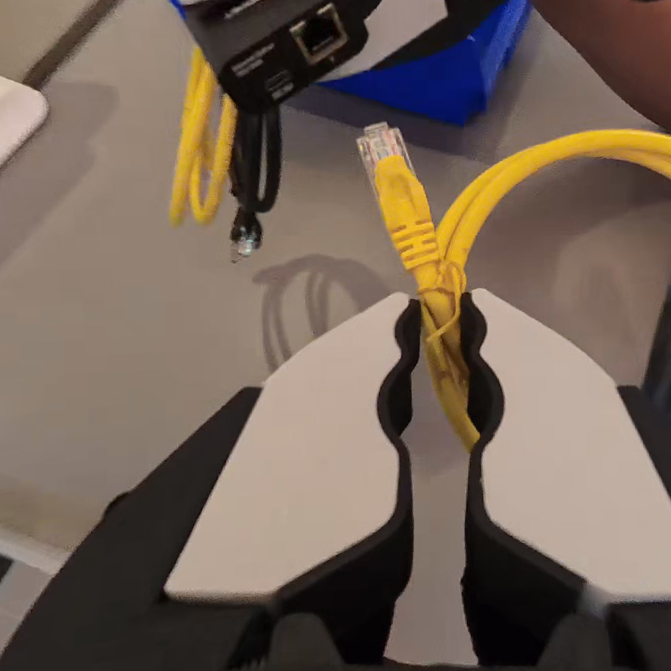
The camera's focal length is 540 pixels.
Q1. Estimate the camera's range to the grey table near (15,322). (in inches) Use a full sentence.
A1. Along the camera's viewing axis, the grey table near (15,322) is 18.0 inches out.

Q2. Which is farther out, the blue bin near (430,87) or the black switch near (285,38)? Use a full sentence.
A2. Of the blue bin near (430,87) and the black switch near (285,38), the one farther from the camera is the blue bin.

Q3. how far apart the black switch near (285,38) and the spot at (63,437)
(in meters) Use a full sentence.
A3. The black switch near (285,38) and the spot at (63,437) sit about 0.331 meters from each other.

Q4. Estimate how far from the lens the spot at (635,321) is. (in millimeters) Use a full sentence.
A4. From the viewpoint of this photo, the spot at (635,321) is 379 millimeters away.

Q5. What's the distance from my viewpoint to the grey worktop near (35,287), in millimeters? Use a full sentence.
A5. In camera coordinates, the grey worktop near (35,287) has a depth of 467 millimeters.

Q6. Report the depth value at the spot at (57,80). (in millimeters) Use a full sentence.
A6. The camera is separated from the spot at (57,80) by 552 millimeters.

